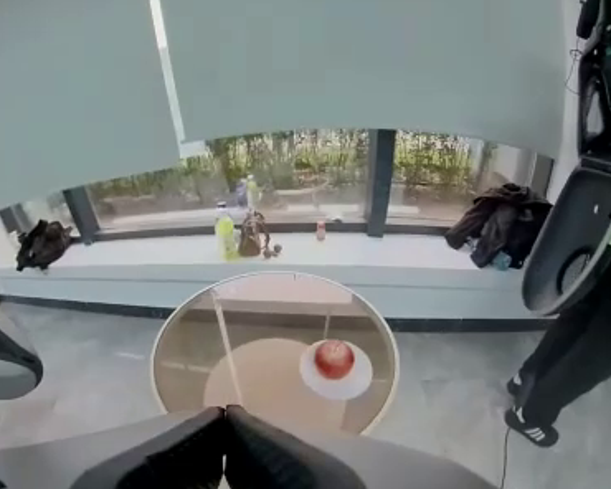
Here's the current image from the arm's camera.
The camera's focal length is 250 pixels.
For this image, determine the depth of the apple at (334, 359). Approx. 502 mm.
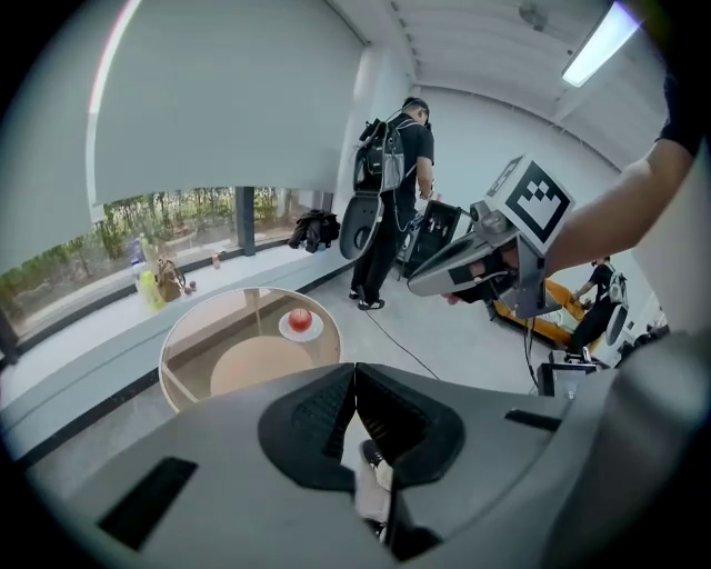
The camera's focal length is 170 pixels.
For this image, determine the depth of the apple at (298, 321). Approx. 566 mm.
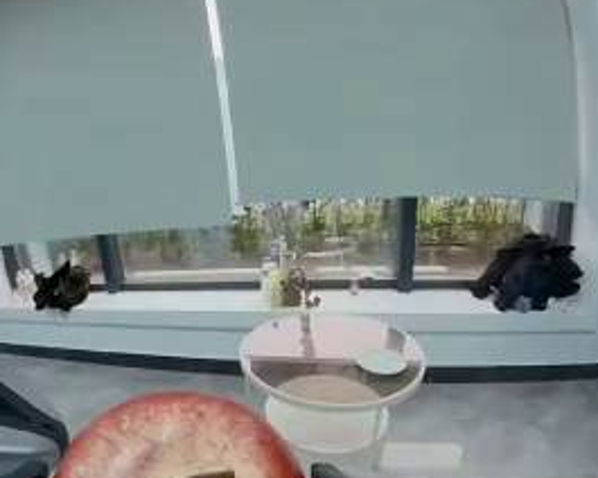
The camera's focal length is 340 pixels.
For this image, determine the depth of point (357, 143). Approx. 1808 mm.
